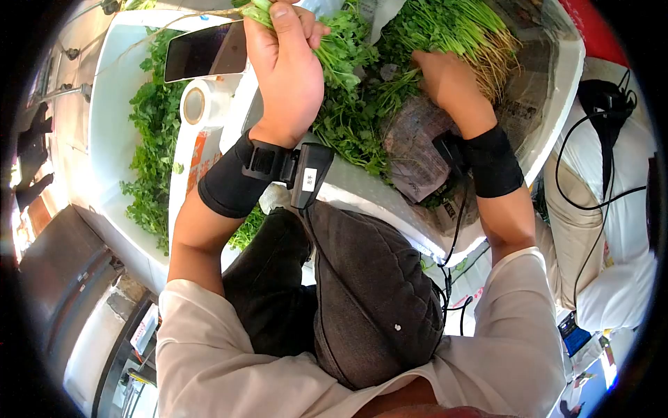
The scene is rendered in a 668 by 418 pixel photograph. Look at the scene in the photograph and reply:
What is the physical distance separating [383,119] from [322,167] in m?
0.237

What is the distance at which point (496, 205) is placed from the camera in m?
0.228

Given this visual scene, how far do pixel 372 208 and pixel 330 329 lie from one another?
0.166 m

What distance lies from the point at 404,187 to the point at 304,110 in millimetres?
281

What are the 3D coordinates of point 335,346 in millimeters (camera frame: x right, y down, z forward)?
(-2, 125, 162)

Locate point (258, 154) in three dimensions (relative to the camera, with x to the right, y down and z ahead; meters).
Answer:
(-0.075, -0.049, 0.189)

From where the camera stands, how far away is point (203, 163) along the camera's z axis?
31.7cm

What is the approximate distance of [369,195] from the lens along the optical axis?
30.9cm

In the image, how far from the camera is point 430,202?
1.401 ft

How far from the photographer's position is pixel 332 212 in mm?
268

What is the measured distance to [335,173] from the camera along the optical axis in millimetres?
322

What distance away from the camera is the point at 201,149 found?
28.7 centimetres

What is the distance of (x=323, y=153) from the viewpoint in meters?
0.207

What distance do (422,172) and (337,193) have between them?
19.6cm

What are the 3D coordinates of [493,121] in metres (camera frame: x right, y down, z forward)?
(0.198, -0.108, 0.201)

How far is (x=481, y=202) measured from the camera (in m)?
0.256
